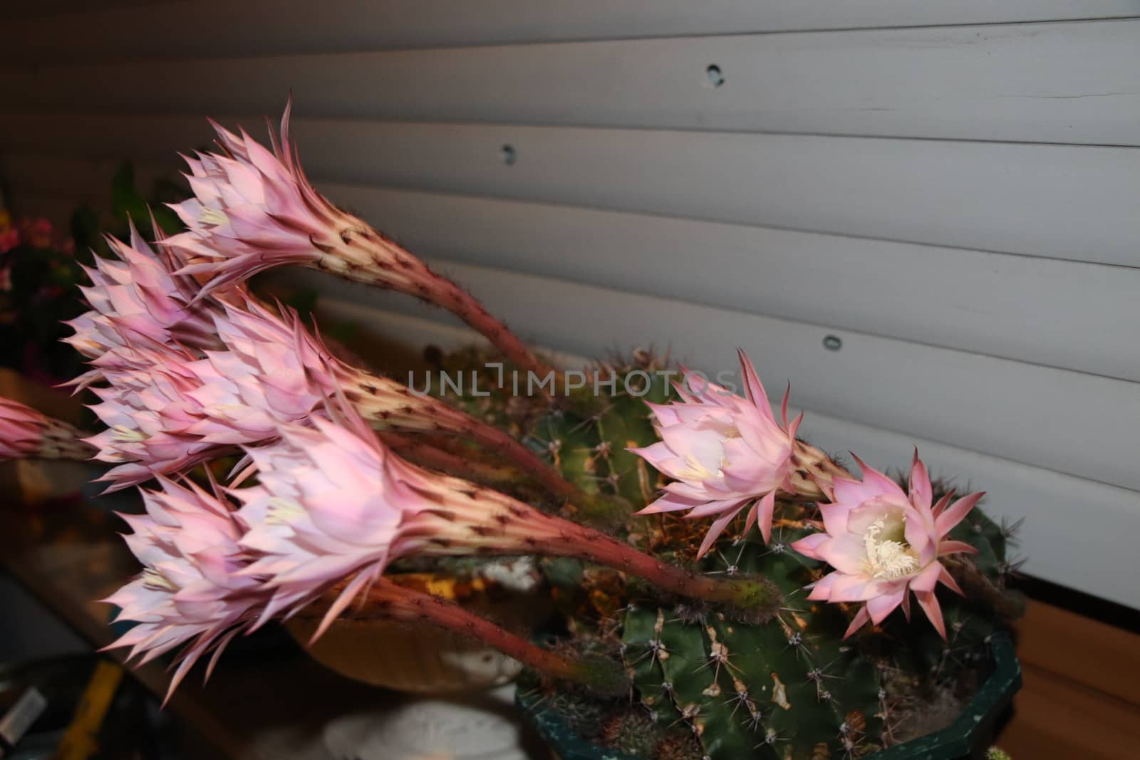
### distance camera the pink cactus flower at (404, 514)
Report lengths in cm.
About 41.7 centimetres.

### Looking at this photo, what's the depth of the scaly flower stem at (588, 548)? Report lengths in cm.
Estimated at 47.1 centimetres.

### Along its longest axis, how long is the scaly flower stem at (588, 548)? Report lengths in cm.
Estimated 13.1 centimetres.

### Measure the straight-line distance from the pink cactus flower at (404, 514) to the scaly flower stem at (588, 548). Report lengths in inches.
Looks like 3.3 inches.

